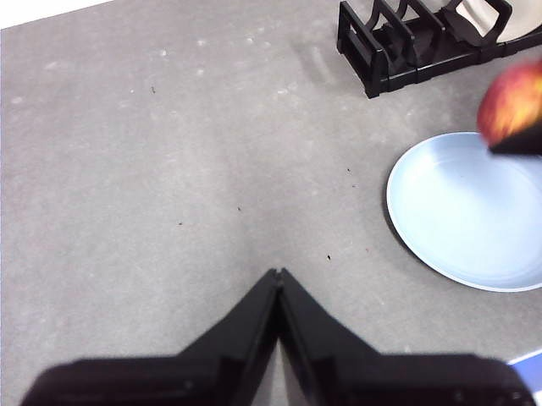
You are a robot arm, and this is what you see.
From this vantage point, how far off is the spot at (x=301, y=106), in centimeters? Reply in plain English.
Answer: The distance from the camera to the spot at (x=301, y=106) is 54 centimeters.
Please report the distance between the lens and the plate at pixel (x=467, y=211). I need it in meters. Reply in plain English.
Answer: The distance from the camera to the plate at pixel (x=467, y=211) is 0.43 meters.
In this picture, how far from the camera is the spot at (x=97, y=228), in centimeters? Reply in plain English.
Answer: The distance from the camera to the spot at (x=97, y=228) is 46 centimeters.
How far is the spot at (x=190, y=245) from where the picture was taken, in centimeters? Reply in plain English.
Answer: The camera sees the spot at (x=190, y=245) at a depth of 44 centimeters.
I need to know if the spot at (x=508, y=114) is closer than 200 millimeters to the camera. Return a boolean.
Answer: False
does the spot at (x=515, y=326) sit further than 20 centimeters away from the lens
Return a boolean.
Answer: True
